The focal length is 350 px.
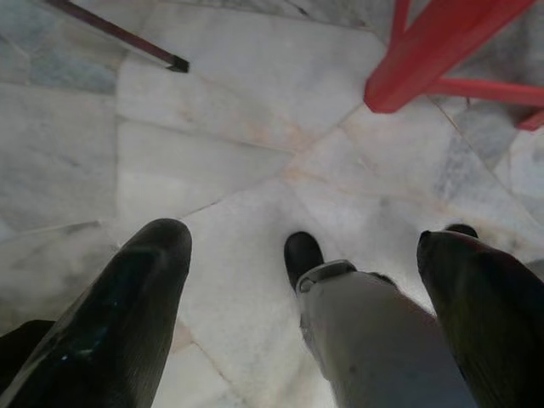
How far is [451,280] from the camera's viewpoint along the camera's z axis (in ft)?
0.278

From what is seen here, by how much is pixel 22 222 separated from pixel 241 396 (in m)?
0.519

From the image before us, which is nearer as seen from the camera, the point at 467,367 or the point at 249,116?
the point at 467,367

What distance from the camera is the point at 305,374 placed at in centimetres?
63.6

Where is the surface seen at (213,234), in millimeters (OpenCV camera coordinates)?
(-112, 56, 639)

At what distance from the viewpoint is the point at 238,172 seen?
0.642 metres

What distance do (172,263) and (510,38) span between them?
78.6cm

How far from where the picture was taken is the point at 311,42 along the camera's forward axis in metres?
0.645

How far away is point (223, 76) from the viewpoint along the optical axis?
64.4 centimetres

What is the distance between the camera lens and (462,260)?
8.1cm

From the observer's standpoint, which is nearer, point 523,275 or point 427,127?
point 523,275

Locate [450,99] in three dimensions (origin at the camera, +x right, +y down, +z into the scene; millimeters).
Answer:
(326, -194, 639)

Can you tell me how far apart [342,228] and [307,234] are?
67mm

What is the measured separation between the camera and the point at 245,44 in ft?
2.117

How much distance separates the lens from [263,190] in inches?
25.28

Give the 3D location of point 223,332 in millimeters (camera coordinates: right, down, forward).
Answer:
(-93, 237, 635)

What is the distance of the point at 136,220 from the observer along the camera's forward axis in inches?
25.08

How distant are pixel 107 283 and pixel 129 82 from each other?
0.668 metres

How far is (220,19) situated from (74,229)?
0.477m

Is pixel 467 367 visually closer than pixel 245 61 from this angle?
Yes

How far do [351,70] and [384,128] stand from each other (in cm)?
12.6
